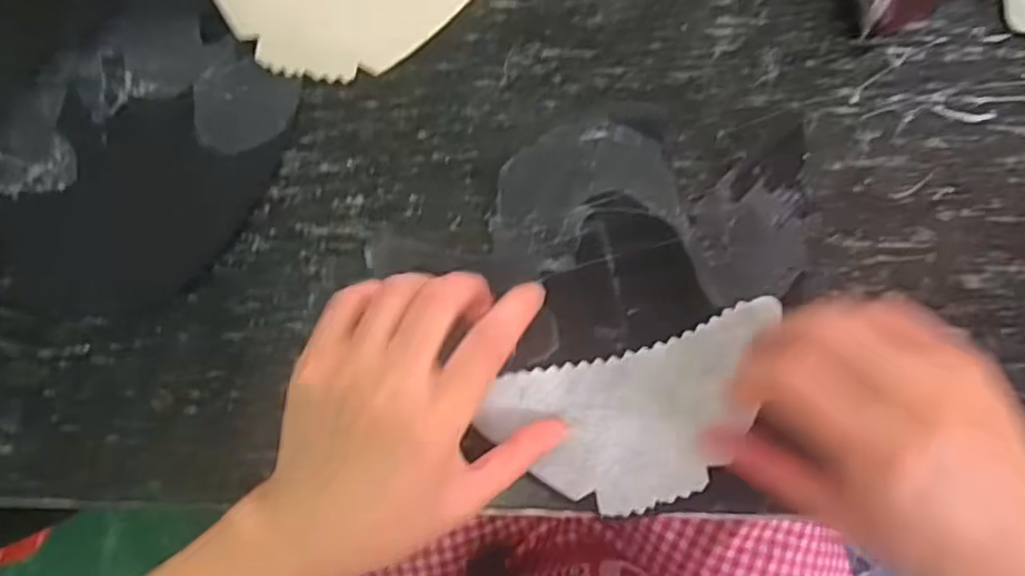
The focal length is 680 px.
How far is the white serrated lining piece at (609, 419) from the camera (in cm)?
31.3
